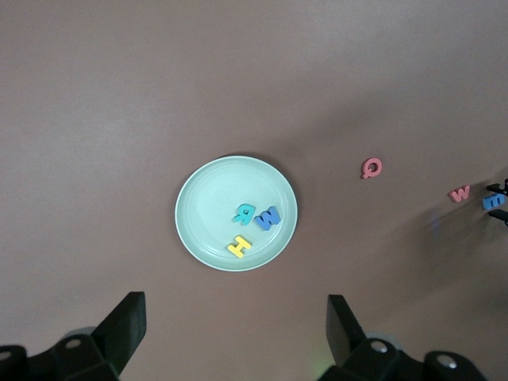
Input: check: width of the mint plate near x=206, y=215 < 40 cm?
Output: yep
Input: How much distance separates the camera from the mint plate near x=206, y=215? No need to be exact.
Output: 52 cm
